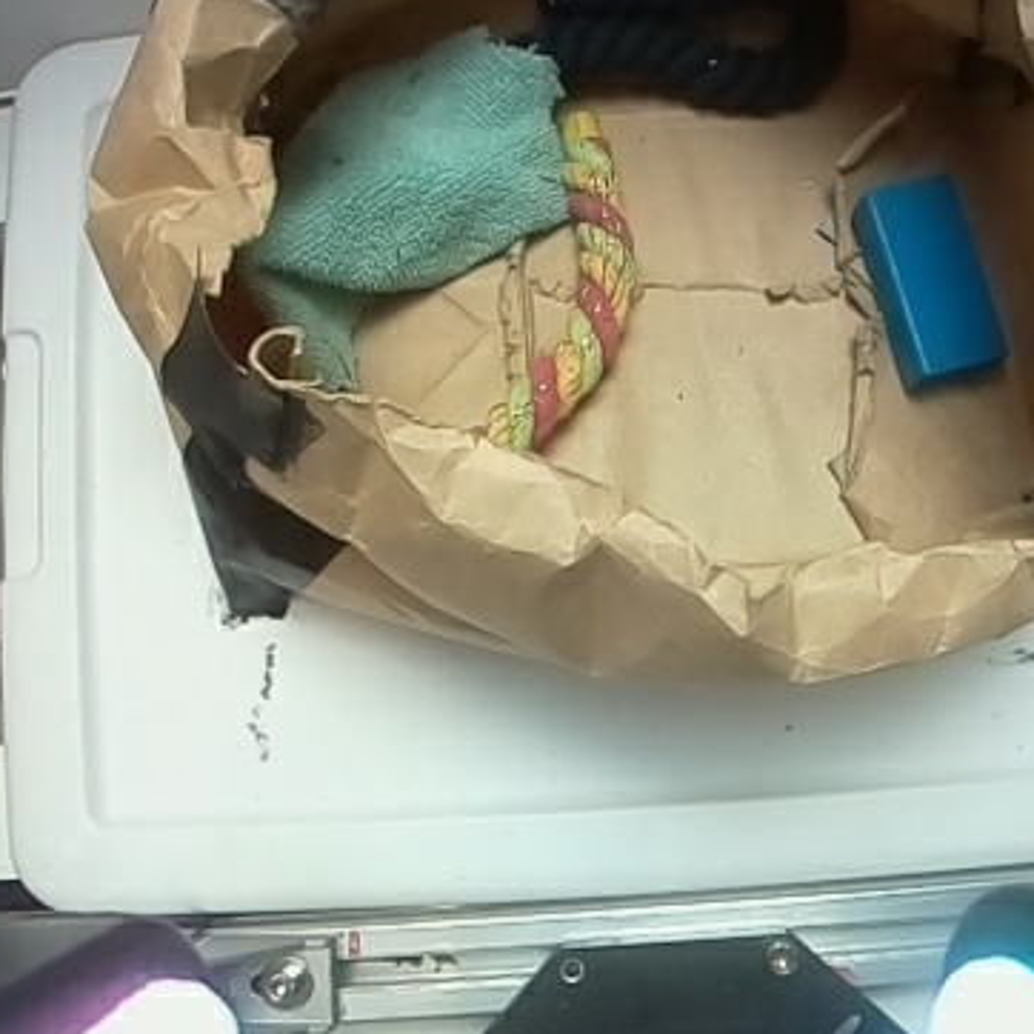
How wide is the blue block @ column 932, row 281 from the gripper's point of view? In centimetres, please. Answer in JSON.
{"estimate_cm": 3.4}
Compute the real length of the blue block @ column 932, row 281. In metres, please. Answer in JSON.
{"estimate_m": 0.067}
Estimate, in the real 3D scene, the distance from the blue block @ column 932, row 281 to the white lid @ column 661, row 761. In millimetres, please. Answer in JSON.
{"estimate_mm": 170}
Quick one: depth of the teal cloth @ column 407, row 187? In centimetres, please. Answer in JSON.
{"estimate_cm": 27.7}
